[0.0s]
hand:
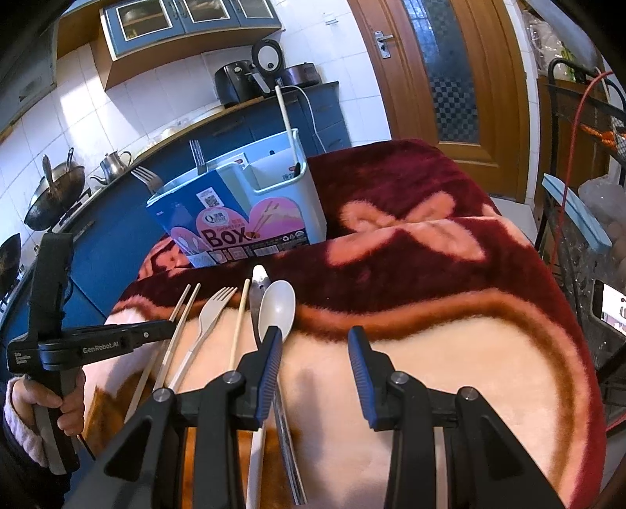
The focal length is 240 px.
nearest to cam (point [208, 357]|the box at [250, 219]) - Point [208, 357]
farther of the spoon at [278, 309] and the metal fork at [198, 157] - The metal fork
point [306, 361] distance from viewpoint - 15.2 cm
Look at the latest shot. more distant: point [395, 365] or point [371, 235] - Point [371, 235]
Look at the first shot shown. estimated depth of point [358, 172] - 35.3 cm
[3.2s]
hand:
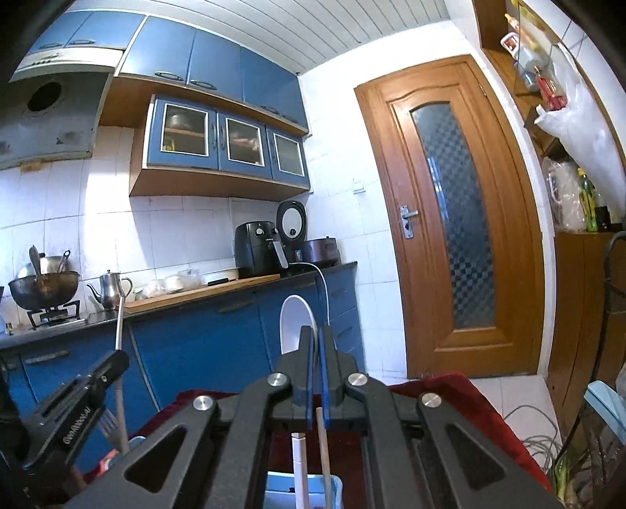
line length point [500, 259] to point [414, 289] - 52.4 cm
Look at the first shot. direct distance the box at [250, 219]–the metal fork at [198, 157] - 11.1 cm
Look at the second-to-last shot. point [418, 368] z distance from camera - 12.3 cm
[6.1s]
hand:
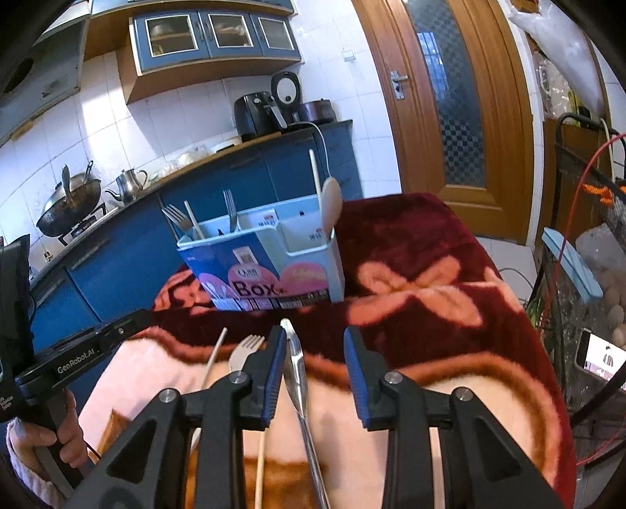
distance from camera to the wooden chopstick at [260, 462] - 13.9 cm
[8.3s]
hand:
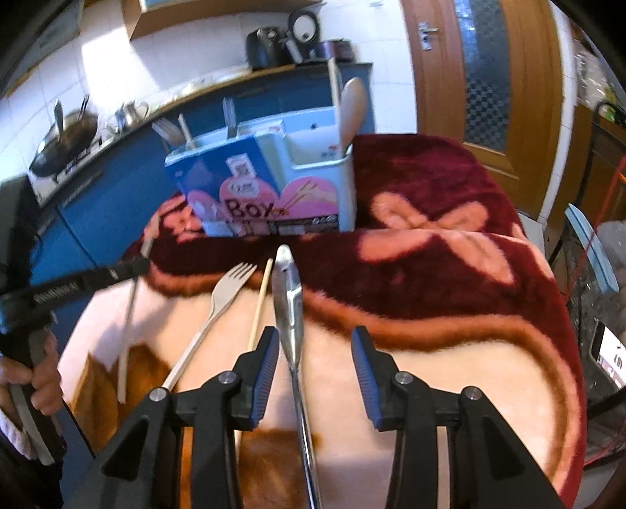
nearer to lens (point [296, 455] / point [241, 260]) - Point [296, 455]
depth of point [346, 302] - 17.3 cm
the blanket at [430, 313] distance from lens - 15.1 cm
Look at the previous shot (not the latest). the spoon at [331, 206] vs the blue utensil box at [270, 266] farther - The blue utensil box
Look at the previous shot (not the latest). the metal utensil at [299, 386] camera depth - 18.8 cm
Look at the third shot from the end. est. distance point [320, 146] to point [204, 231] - 94.9 cm
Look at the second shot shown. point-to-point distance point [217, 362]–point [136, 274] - 62.7 cm
